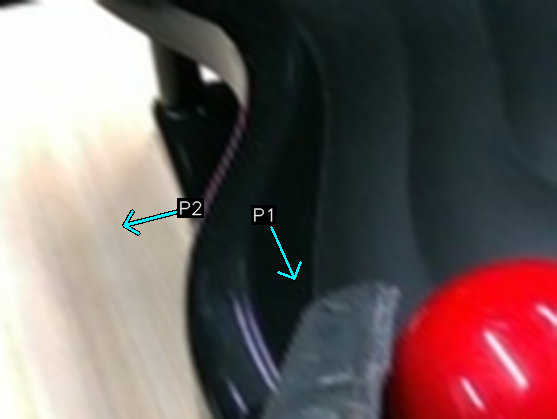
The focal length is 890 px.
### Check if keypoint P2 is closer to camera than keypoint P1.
No.

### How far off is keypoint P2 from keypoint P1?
171 millimeters.

